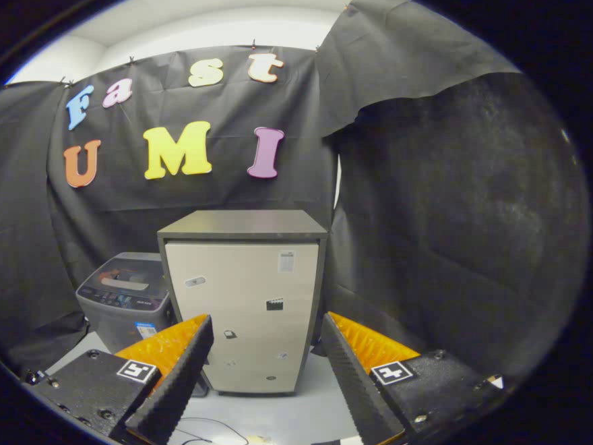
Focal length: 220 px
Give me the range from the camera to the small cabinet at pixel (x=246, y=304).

0.50 meters.

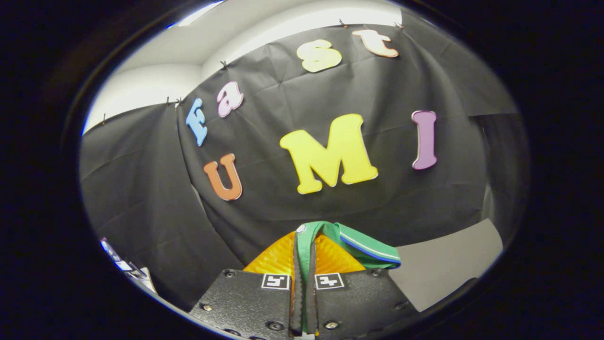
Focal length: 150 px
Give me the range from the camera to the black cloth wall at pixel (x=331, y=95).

0.53 meters.

